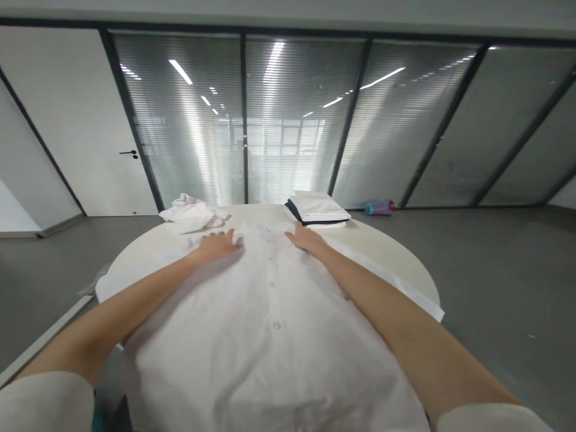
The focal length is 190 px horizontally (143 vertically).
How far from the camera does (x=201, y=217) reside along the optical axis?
1.955ft

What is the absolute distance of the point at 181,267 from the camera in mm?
332

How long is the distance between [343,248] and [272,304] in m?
0.284

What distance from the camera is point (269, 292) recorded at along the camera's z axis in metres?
0.371

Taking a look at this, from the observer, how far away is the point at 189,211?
595 millimetres

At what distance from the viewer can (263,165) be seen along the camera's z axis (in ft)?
18.388

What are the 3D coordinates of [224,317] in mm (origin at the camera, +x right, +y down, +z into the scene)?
(-105, 221, 298)

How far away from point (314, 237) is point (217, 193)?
17.739 feet

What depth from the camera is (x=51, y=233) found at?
184.2 centimetres

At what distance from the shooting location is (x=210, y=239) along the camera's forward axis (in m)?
0.427

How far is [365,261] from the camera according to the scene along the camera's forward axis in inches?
19.25

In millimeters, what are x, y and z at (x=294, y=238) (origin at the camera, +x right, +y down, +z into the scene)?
(15, 78, 523)

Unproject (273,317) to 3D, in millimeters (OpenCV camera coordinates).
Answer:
(-26, 228, 321)

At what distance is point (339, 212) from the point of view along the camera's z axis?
2.226 ft
